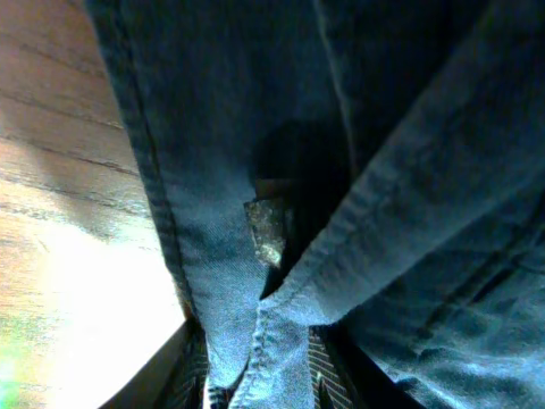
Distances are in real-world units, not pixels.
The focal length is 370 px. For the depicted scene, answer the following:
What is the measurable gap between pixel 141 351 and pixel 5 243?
0.050m

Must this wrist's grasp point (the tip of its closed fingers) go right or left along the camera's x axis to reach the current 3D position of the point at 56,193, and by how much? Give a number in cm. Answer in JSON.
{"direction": "left", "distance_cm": 3.0}

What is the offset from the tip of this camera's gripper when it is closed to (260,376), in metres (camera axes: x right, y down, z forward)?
(0.001, 0.014, 0.008)

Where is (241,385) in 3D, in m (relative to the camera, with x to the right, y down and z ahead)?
(-0.009, 0.052, 0.104)

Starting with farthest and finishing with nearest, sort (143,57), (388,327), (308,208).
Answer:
(388,327)
(308,208)
(143,57)

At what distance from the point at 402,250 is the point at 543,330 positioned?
0.061 meters

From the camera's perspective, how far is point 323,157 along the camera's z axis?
0.211 ft

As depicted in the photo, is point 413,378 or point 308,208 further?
point 413,378

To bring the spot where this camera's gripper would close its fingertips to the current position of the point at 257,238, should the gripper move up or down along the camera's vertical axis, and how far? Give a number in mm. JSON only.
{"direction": "up", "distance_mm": 28}

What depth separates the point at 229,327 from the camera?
3.44 inches

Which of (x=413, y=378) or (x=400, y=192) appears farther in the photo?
(x=413, y=378)

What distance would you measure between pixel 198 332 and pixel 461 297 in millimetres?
64

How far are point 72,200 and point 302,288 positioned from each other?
49 millimetres

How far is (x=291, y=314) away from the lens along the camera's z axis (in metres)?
0.087

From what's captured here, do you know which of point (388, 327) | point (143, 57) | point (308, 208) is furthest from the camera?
point (388, 327)

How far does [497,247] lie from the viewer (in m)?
0.082

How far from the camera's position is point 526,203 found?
7.6cm

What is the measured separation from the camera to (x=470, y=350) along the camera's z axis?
107 millimetres

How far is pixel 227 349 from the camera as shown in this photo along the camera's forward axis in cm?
9.3

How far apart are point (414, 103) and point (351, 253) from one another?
32 mm

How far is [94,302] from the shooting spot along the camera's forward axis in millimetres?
81

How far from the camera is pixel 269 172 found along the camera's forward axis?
0.065 meters

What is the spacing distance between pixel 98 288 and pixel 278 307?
0.131 feet

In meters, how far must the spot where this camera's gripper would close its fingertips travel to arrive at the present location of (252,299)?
0.017

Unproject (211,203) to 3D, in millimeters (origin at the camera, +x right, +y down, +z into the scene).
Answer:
(-11, 0, 68)

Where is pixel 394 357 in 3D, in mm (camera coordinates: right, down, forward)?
(35, 44, 107)
